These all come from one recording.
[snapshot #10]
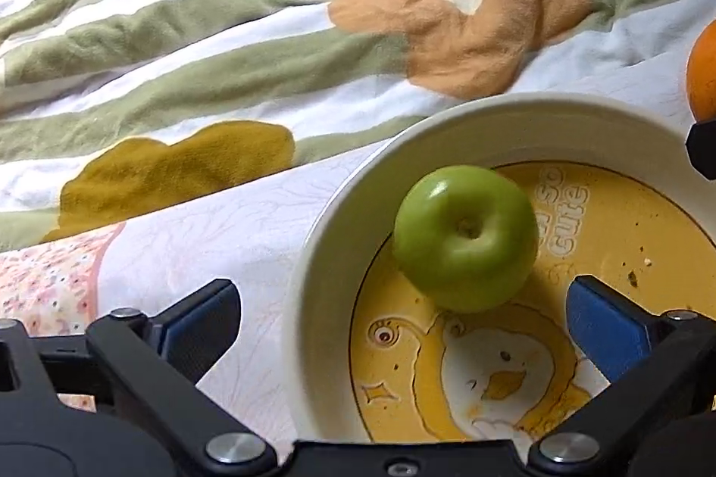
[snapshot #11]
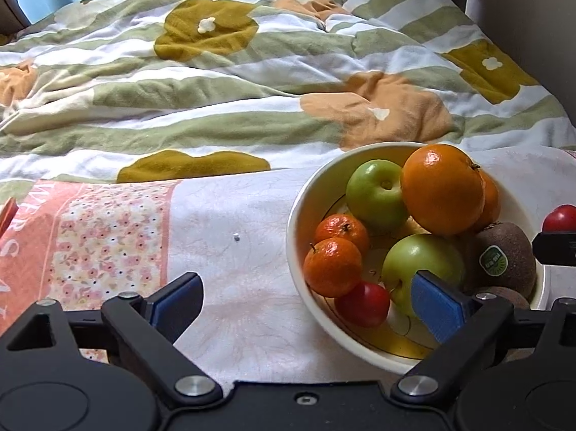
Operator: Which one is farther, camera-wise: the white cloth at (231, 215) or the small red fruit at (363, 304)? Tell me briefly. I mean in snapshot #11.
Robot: I think the white cloth.
